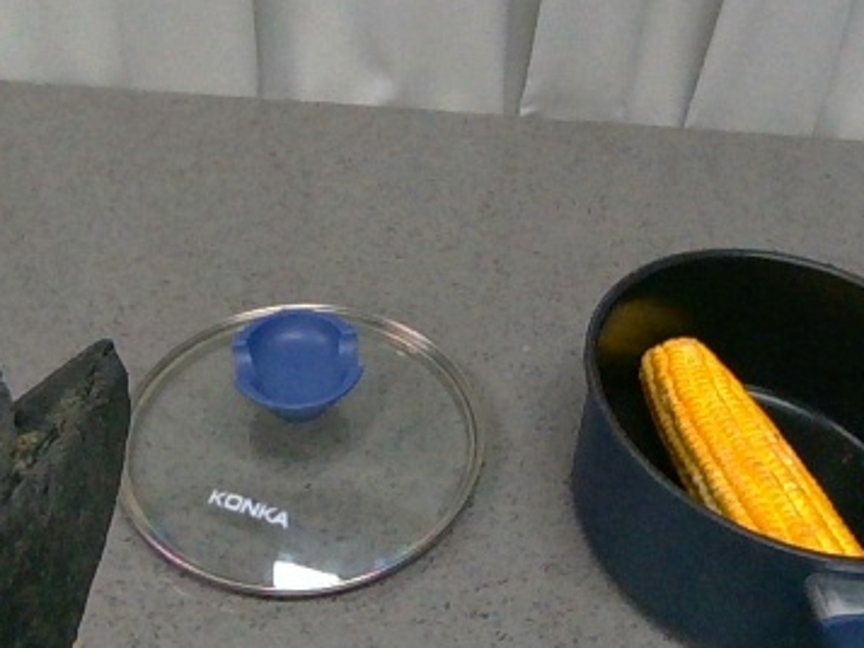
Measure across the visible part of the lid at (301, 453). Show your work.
Real span ≈ 12.5 cm
Edge pixels: (301, 305), (301, 596)
Span in the image = 596 − 305 = 291 px
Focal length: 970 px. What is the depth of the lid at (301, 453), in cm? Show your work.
Distance from the camera = focal length × real span / span in the image = 970 × 12.5 / 291 = 41.7 cm
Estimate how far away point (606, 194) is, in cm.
64.4
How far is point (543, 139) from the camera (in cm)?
70.1
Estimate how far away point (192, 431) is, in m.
0.449
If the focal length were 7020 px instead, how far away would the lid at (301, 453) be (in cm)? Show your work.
Distance from the camera = focal length × real span / span in the image = 7020 × 12.5 / 291 = 301.5 cm
